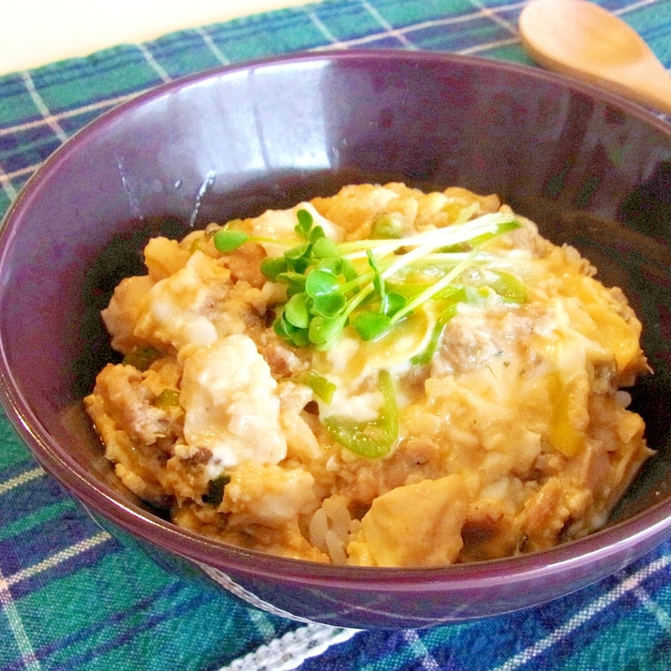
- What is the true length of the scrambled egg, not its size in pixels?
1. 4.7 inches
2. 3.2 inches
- 1
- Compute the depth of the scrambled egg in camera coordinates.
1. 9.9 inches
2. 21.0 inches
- 1
